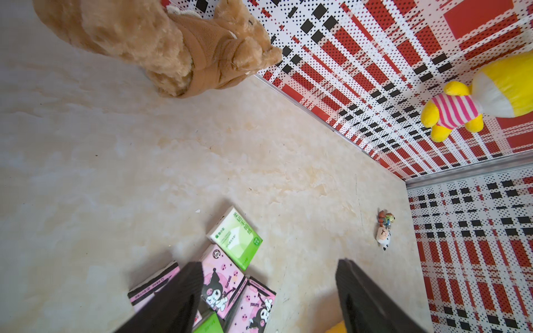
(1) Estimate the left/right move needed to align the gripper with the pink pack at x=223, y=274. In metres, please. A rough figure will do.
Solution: 0.06 m to the left.
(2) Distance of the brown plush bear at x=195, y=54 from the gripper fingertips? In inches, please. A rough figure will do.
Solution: 10 in.
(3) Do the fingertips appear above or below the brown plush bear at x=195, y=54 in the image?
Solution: Below.
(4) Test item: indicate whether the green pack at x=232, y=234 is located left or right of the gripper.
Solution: Left.
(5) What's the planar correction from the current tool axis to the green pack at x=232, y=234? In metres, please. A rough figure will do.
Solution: 0.05 m to the left and 0.12 m down.
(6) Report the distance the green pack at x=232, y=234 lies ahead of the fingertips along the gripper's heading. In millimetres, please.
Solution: 143 mm.
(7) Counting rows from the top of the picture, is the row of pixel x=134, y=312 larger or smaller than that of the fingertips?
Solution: Larger.
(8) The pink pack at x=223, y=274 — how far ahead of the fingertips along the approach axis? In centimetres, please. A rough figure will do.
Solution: 10 cm.
